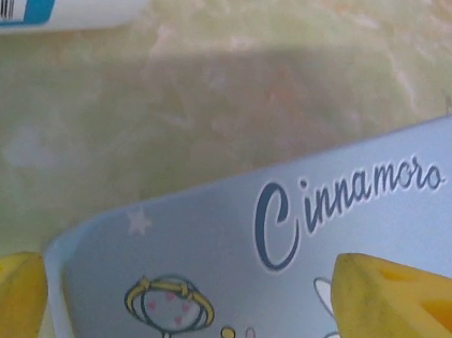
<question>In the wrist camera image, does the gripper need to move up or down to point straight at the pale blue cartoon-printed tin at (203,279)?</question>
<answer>down</answer>
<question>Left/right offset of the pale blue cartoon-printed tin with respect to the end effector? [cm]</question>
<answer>0.4 right</answer>
